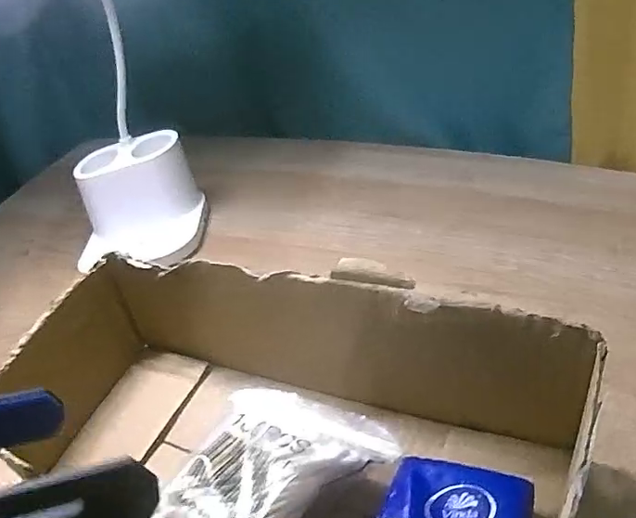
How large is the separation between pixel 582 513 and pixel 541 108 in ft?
1.075

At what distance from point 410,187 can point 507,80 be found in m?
0.116

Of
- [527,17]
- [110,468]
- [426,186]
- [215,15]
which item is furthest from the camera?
[215,15]

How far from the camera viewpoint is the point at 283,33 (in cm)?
48.7

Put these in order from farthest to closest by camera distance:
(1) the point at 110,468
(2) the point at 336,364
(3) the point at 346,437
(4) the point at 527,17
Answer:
1. (4) the point at 527,17
2. (2) the point at 336,364
3. (3) the point at 346,437
4. (1) the point at 110,468

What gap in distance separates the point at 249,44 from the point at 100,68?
22.1 centimetres

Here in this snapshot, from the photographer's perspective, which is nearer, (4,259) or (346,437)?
(346,437)

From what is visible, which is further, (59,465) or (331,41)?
(331,41)

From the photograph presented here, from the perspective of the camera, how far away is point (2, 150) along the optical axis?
65.9cm

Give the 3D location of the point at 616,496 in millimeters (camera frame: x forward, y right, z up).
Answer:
(194, 120, -95)

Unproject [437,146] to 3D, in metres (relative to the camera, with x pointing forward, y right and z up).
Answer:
(0.490, 0.101, 0.101)

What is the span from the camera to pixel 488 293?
318mm

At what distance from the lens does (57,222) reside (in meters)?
0.537

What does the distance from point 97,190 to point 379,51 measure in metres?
0.248

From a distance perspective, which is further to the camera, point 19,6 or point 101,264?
point 19,6

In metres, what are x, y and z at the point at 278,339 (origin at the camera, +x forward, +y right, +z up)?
(0.272, -0.019, -0.038)

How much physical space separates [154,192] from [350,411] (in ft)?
0.830

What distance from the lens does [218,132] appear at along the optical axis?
61.1 centimetres

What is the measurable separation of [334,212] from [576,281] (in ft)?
0.619

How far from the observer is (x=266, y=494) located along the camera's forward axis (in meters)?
0.195

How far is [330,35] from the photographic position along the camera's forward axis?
467 millimetres

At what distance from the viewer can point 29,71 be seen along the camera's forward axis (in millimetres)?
647

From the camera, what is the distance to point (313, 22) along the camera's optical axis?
465mm
